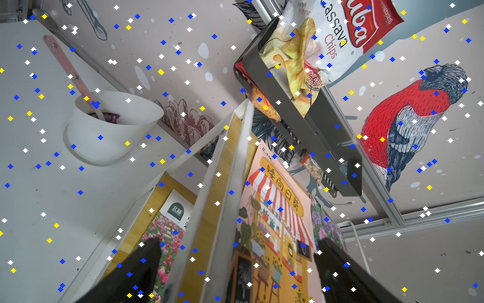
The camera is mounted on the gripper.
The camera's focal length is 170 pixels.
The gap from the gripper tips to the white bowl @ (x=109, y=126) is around 11.0 inches.
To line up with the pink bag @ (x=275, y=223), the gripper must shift right.
